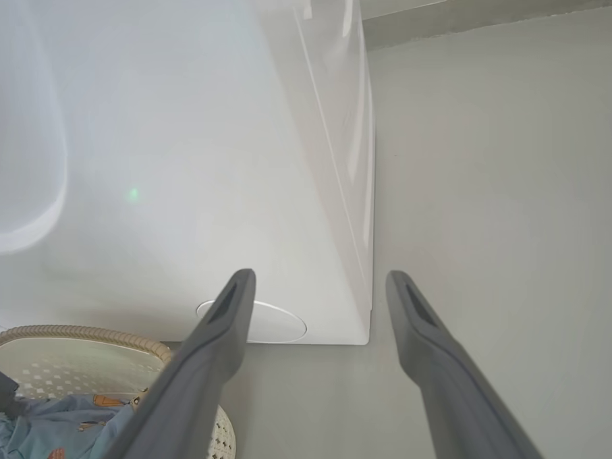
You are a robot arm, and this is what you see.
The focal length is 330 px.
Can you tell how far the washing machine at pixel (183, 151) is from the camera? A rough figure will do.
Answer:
167 mm
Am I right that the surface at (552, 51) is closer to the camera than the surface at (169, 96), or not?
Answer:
no
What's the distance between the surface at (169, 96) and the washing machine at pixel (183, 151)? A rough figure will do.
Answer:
29 mm
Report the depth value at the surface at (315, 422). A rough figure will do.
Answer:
342 mm
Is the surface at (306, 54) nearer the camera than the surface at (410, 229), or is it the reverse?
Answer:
the surface at (306, 54)
